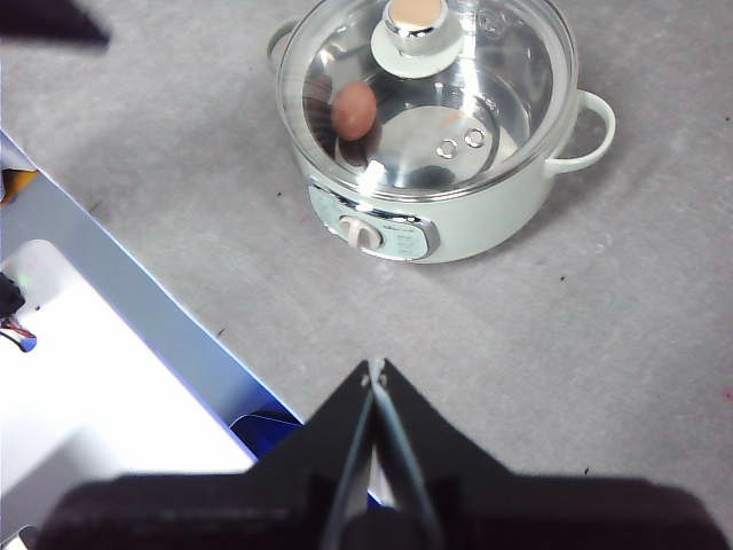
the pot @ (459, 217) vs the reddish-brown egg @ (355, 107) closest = the pot
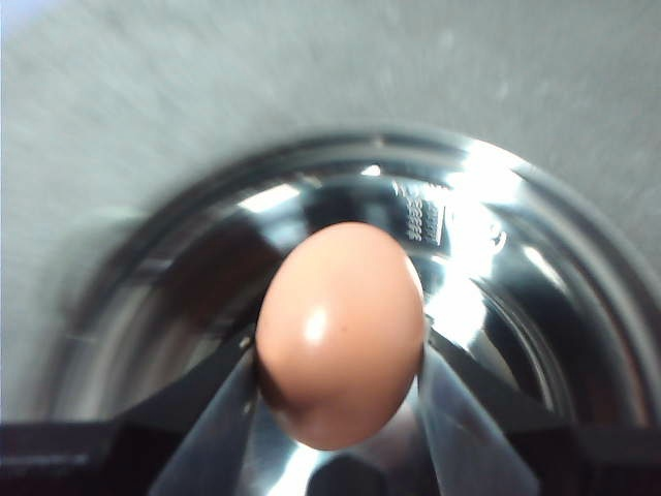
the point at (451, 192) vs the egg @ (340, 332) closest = the egg @ (340, 332)
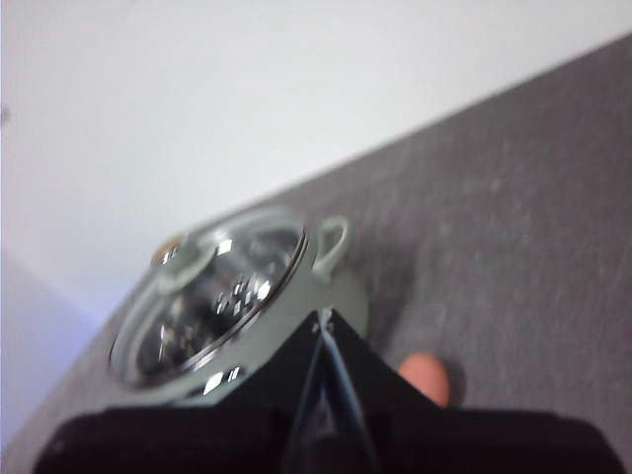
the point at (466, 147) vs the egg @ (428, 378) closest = the egg @ (428, 378)
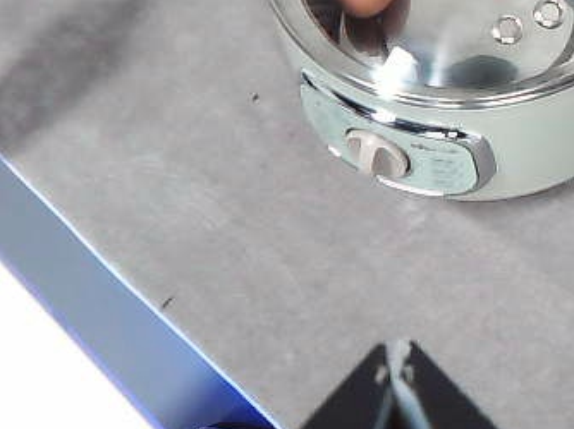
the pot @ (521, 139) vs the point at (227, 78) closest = the pot @ (521, 139)
